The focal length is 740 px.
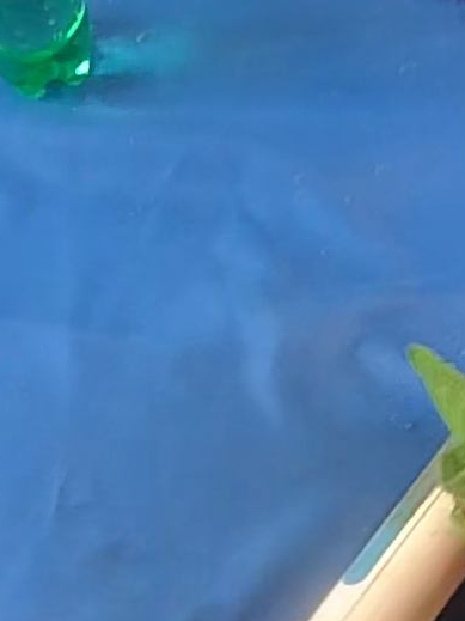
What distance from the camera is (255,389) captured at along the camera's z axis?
0.338m

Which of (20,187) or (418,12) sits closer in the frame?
(20,187)

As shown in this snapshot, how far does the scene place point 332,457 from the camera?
330mm

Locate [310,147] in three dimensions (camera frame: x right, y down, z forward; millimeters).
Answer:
(40, -84, 385)

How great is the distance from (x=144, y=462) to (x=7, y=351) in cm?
8.4

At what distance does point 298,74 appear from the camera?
16.05 inches

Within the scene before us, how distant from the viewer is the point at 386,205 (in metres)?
0.370

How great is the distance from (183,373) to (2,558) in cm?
11.1

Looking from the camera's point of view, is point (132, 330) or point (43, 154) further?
point (43, 154)

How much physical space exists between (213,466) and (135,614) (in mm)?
69

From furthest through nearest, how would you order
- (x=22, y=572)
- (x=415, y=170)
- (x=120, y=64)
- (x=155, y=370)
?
1. (x=120, y=64)
2. (x=415, y=170)
3. (x=155, y=370)
4. (x=22, y=572)

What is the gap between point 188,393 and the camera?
0.339 m

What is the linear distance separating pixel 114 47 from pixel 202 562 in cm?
28.2

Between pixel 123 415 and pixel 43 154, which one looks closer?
pixel 123 415

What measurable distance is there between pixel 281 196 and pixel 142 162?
0.248 feet

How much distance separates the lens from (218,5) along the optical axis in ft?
1.412

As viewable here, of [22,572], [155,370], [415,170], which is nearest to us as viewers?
[22,572]

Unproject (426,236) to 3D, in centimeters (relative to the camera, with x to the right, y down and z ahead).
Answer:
(9.3, -3.6, 36.3)

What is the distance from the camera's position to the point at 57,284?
360mm

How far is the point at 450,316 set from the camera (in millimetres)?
348

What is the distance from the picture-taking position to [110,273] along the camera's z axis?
36.2 cm

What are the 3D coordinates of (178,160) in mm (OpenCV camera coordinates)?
(-28, -78, 386)

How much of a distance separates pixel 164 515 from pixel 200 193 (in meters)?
0.159
